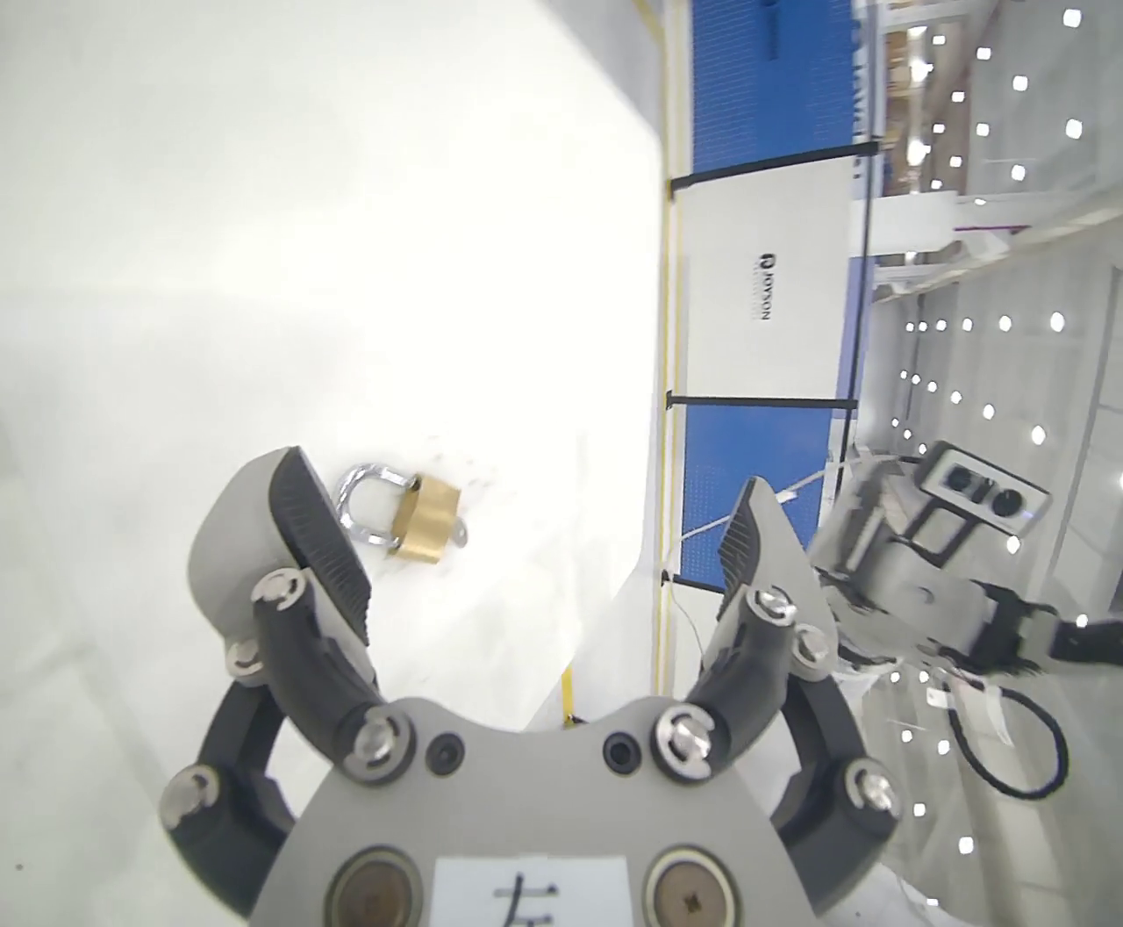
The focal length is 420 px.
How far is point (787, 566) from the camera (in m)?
0.093
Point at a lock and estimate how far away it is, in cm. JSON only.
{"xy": [426, 520], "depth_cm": 22.4}
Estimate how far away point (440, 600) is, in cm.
26.6
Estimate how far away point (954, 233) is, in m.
3.680
